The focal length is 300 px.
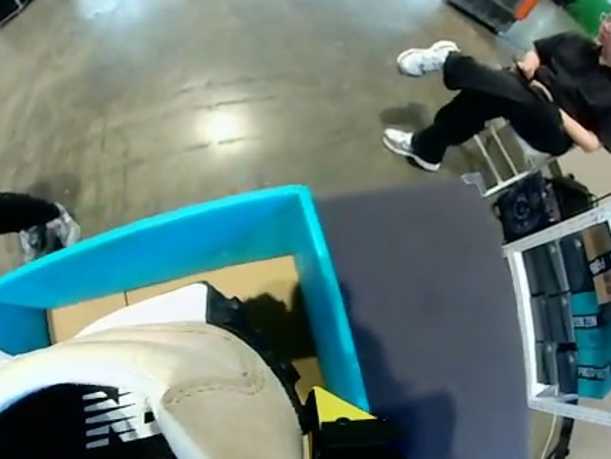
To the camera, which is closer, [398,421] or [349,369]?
[349,369]

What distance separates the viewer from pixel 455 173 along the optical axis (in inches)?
54.63

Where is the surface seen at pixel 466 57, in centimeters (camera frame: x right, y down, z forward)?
(58.7, -66.0, 86.1)

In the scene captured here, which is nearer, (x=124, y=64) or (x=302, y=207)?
(x=302, y=207)

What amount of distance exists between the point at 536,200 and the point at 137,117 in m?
1.95

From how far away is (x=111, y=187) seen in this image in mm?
1167

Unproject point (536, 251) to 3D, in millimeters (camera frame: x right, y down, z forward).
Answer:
(1021, 47, 1040)

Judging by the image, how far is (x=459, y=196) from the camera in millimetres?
416

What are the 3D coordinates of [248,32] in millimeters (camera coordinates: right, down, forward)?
(-334, -1277, 1589)

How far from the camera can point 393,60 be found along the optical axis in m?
1.63

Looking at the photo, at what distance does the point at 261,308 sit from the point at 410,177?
1.20 m

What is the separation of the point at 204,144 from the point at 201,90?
37.0cm

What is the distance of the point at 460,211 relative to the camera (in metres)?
0.41

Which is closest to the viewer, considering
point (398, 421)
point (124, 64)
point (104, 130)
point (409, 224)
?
point (398, 421)

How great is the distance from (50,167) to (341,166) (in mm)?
1524

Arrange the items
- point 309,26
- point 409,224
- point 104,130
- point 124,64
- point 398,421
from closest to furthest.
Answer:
point 398,421 < point 409,224 < point 104,130 < point 124,64 < point 309,26

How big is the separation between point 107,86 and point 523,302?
8.185 feet

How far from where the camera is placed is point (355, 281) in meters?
0.35

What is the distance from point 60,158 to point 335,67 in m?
1.58

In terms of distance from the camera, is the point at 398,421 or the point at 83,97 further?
the point at 83,97

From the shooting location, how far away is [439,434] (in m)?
0.30

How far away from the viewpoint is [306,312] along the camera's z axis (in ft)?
1.08

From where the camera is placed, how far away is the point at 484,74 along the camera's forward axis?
2.653 feet
